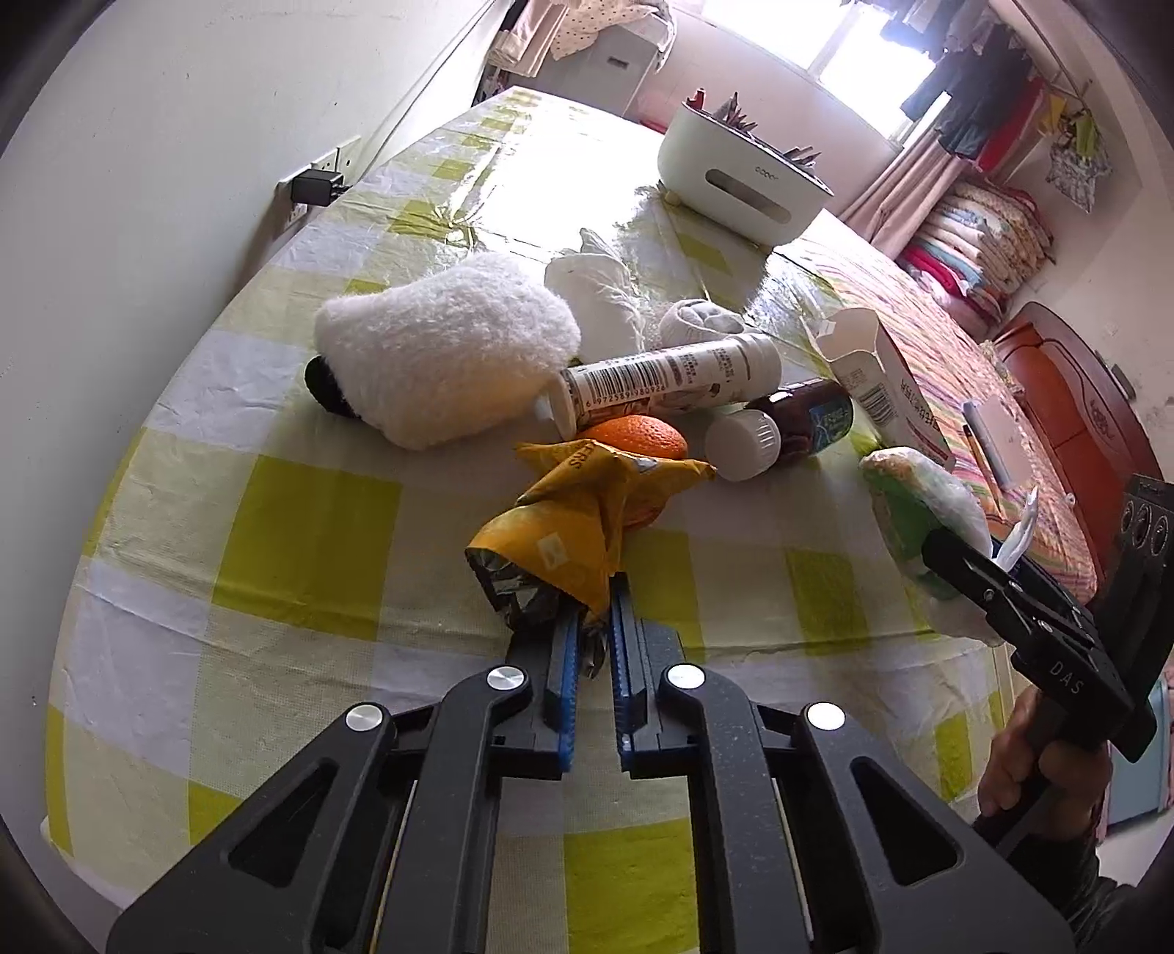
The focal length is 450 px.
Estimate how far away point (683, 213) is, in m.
0.442
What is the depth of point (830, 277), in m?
0.610
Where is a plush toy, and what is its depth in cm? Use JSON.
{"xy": [446, 356], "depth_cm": 13.1}
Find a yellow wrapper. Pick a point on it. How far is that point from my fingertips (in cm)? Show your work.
Where the fingertips would meet: at (588, 599), depth ≈ 13.1 cm
Yellow wrapper: at (564, 528), depth ≈ 10.6 cm
Forward = object depth - fingertip depth = 10.6 - 13.1 = -2.5 cm
Right of the fingertips ≈ -0.6 cm
Down from the fingertips ≈ -2.4 cm
Straight-line distance = √(forward² + right² + down²) = √((-2.5)² + (-0.6)² + (-2.4)²) = 3.5 cm
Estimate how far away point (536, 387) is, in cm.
15.5
